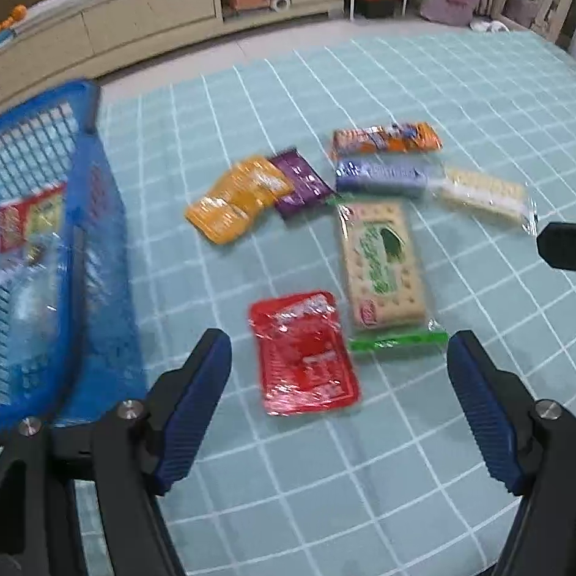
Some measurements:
Q: If the red-and-green packet near (27, 215) tows the green-printed cracker pack near (380, 265) behind it, which way is the pair heading in the image, right or left?
A) left
B) right
A: A
Q: Suppose the red-and-green packet near (27, 215) is rotated so it points at the green-printed cracker pack near (380, 265). Does it then point right or left in the camera's view?
A) left
B) right
A: B
